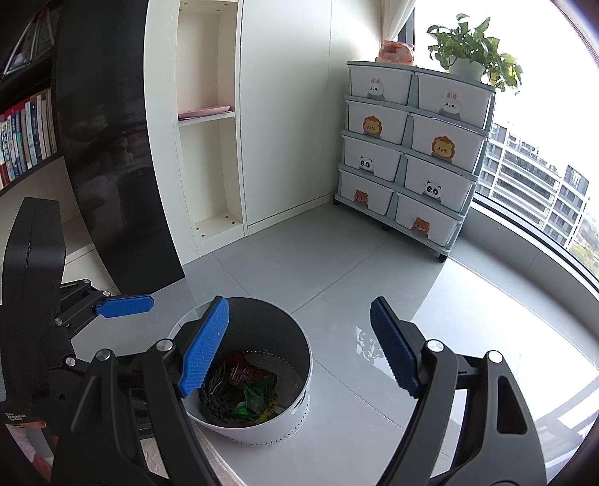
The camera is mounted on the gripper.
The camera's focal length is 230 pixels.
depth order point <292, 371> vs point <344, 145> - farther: point <344, 145>
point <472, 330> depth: 58.4 centimetres
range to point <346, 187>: 113.0 centimetres
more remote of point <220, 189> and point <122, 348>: point <220, 189>
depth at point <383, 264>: 86.1 centimetres
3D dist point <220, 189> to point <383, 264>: 73.9 centimetres
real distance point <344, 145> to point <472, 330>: 96.3 centimetres
